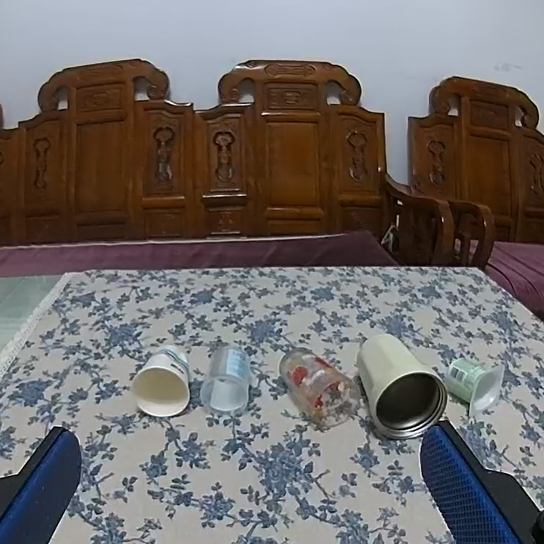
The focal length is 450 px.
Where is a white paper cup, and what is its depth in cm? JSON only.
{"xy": [161, 387], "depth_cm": 53.0}
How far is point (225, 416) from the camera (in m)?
0.546
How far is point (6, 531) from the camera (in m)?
0.071
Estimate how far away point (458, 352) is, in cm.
67.3
